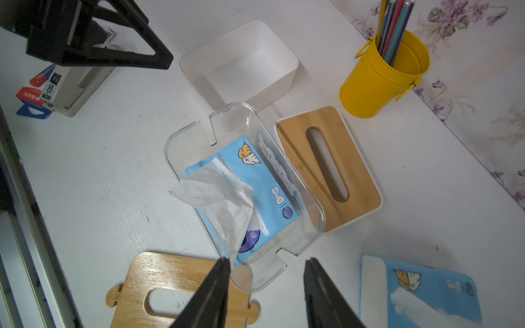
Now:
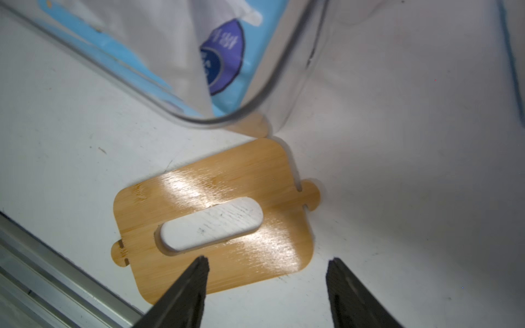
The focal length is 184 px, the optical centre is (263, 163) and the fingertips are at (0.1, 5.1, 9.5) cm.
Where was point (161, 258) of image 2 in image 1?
[142, 312]
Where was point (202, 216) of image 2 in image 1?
[184, 295]
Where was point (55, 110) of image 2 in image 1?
[134, 180]
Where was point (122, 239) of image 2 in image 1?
[123, 285]
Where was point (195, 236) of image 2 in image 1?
[171, 307]
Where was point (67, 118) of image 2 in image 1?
[138, 188]
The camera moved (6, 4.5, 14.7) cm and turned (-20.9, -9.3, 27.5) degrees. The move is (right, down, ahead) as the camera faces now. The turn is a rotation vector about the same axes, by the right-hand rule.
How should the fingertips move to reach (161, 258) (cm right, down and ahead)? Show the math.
In image 1: (142, 312)
Lens distortion: small, but non-square pixels can throw off triangulation
Depth by eye ~ 17.4 cm
Right of the camera ~ -9.6 cm
Down from the camera ~ 8.5 cm
Offset = (right, down, depth) - fingertips = (-9.6, 8.5, 17.4) - (0.1, 5.1, 9.5) = (-9.7, 3.4, 7.9) cm
Is that point where the fingertips would close? no
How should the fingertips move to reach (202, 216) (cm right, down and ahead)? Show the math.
In image 1: (184, 295)
Lens distortion: small, but non-square pixels can throw off triangulation
Depth by eye ~ 17.2 cm
Right of the camera ~ -5.7 cm
Down from the camera ~ 4.7 cm
Offset = (right, down, depth) - fingertips = (-5.7, 4.7, 17.2) - (0.1, 5.1, 9.5) = (-5.8, -0.4, 7.7) cm
Is that point where the fingertips would close? no
